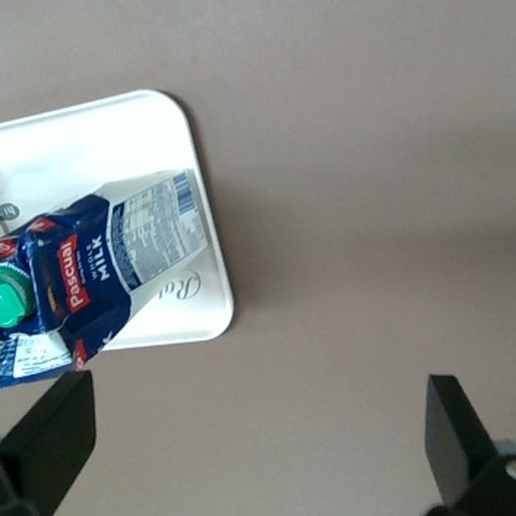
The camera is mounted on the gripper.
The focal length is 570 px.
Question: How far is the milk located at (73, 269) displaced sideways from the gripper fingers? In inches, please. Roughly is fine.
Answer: 5 inches to the left.

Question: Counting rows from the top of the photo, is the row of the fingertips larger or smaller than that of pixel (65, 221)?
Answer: The row number is larger for the fingertips.

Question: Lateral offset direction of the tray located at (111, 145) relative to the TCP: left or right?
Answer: Left, judging by the image.

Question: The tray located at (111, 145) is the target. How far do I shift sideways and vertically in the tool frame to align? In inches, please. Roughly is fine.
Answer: Shift 6 inches to the left and 2 inches up.

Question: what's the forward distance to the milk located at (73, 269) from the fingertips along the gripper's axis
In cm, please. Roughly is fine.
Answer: Close to 17 centimetres.

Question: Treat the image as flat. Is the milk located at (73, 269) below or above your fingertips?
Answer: The milk located at (73, 269) appears above the fingertips in the image.

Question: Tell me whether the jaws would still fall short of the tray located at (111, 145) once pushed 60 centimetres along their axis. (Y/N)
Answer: N.

